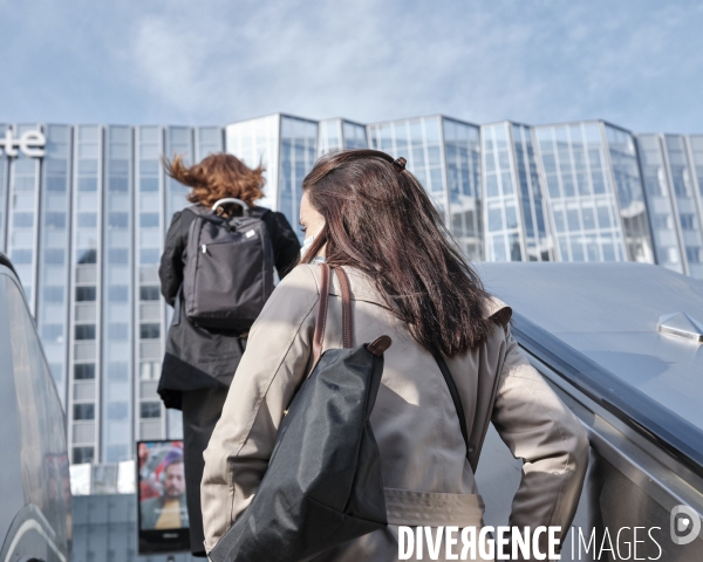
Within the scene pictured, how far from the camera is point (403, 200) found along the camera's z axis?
156 centimetres

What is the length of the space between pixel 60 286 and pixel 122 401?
22.1 ft

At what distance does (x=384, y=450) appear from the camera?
4.25 feet

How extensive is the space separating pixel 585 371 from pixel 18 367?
158 cm

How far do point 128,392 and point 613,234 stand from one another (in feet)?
85.1

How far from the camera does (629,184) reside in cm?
4128

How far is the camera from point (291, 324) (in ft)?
4.38

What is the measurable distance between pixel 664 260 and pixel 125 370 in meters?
28.7

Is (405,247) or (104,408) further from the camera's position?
(104,408)

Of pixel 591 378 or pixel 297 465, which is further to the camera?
pixel 591 378

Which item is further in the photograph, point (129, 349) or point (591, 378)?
point (129, 349)

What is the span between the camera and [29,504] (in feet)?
6.77

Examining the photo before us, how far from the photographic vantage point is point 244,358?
1345mm

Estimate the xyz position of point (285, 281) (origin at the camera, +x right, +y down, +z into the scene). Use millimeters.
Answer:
(-121, 1, 1411)

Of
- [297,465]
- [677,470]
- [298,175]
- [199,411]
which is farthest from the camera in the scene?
[298,175]

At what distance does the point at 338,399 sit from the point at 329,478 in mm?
118

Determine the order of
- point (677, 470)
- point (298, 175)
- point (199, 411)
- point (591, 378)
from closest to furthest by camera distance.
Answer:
point (677, 470), point (591, 378), point (199, 411), point (298, 175)

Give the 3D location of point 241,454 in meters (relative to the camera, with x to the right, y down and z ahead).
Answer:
(-0.18, 0.28, 1.25)

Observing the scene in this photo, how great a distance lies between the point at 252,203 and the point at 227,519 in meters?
2.26

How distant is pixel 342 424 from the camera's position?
1.13 m

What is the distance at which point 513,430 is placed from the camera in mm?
1521

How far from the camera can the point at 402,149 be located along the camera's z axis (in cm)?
4003

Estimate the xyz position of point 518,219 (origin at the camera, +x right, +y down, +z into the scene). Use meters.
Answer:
(8.45, -3.11, 39.12)
